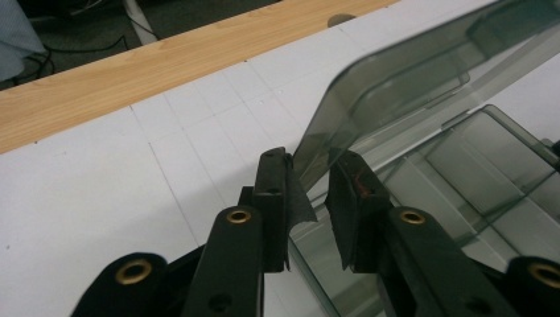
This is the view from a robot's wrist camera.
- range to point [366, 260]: 8 centimeters
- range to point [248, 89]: 28 centimeters
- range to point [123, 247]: 20 centimeters
